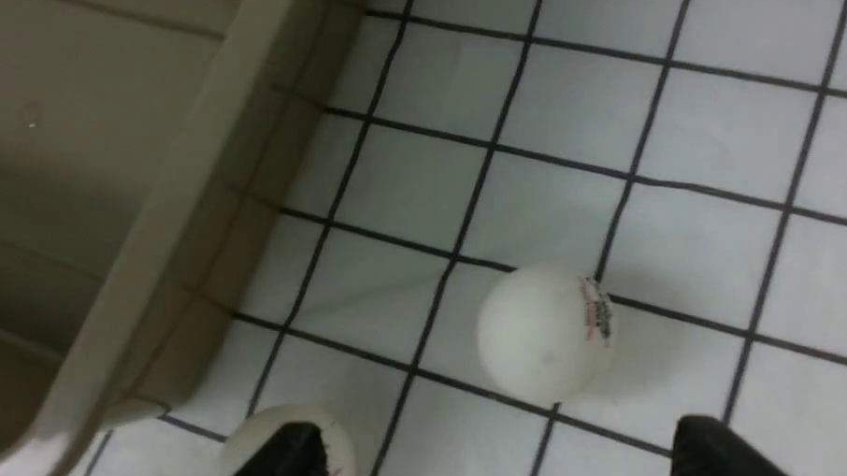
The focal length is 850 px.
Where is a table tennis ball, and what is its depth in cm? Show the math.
Location: (546, 316)
Edge pixels: (490, 374), (598, 289)
Apparent size = sqrt((598 - 490)^2 + (374 - 289)^2) = 137 px
Physical size: about 3.8 cm
Depth = focal length * physical size / apparent size = 850 * 3.8 / 137 = 23.6 cm
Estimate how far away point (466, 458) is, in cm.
25.7
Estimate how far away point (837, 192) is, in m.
0.25
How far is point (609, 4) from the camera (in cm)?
28.7
